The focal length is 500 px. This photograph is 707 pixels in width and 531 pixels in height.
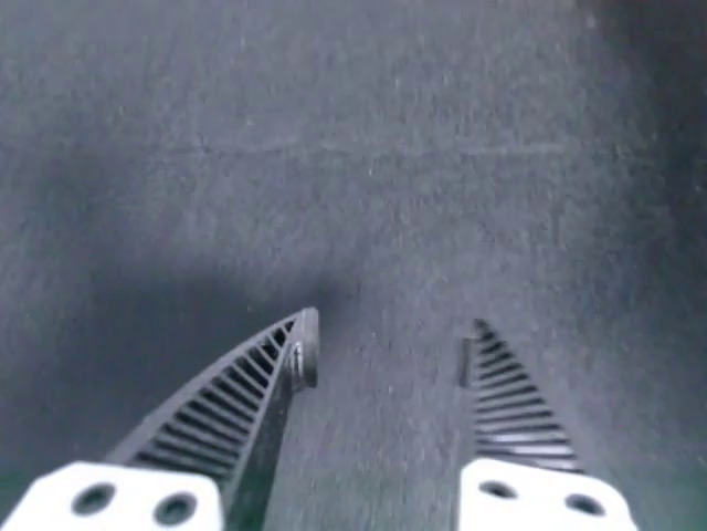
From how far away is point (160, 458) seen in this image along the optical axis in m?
0.081

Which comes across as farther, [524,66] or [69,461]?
[524,66]

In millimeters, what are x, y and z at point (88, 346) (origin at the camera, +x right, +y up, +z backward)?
(-100, -31, -190)

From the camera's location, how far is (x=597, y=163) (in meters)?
0.192

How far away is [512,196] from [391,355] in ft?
0.250

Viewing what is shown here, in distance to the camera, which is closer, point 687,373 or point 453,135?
point 687,373

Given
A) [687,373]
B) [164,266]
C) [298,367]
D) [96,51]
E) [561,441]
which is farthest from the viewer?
[96,51]

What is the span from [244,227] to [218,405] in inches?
4.46

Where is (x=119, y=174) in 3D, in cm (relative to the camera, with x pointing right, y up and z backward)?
(-9.9, 3.8, -21.2)

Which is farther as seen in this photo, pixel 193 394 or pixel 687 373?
pixel 687 373

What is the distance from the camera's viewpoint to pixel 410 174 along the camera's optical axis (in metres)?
0.198

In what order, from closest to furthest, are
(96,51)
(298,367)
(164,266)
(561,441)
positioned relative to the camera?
(561,441) < (298,367) < (164,266) < (96,51)

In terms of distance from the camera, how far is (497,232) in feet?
0.614

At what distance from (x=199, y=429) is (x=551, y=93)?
185 mm

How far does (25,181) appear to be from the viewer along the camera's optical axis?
0.705ft

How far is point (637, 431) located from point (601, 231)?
70 mm

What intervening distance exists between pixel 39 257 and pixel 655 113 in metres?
0.252

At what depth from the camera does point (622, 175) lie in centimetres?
19.0

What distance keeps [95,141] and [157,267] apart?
2.67 inches

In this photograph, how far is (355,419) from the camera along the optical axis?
17.2 cm

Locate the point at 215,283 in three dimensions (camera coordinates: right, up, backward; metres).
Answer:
(-0.053, -0.008, -0.193)

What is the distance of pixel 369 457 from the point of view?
0.550ft

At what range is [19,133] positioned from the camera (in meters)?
0.223
